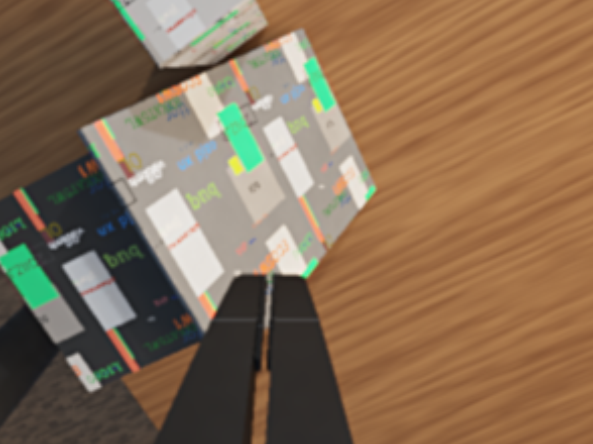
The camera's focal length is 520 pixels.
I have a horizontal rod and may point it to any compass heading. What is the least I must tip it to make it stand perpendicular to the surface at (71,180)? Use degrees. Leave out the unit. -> 90
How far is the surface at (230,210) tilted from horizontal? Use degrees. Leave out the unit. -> 59
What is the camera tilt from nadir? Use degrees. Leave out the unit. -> 18
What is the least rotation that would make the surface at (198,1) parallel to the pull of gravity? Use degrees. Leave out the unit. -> 90
